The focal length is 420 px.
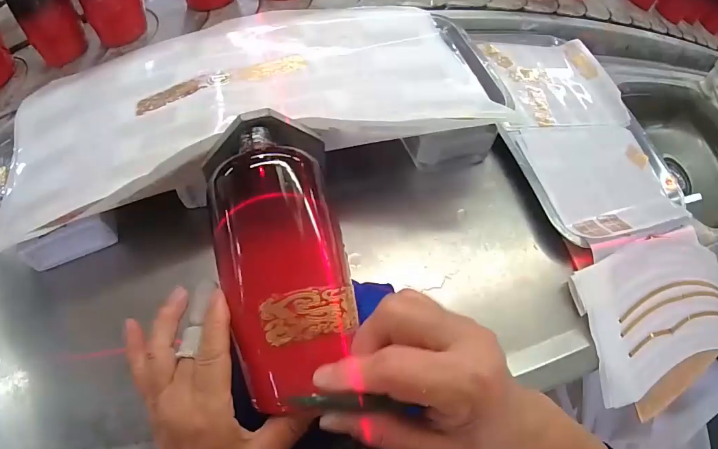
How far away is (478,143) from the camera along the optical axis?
1.400ft

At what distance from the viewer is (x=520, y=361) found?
34.6 cm

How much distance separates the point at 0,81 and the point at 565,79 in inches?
33.75

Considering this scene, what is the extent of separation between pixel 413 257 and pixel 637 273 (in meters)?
0.264

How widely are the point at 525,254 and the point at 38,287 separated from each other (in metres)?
0.522

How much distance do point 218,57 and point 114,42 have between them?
0.203 metres

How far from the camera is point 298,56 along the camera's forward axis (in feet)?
1.447

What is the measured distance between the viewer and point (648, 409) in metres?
0.324

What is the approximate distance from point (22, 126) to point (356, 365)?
0.493 metres

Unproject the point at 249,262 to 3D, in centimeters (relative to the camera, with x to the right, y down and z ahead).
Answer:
(-6.8, 2.3, 25.6)

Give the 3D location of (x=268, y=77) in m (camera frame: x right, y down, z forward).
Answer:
(-0.089, -0.156, 0.418)

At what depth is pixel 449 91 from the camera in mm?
431

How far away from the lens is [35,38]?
426 mm

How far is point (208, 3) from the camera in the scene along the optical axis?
0.510m

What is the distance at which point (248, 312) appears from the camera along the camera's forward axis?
250 millimetres

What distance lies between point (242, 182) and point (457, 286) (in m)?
0.215

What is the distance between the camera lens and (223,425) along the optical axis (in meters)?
0.207

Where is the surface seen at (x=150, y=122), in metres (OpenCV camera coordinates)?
(-0.205, -0.111, 0.384)
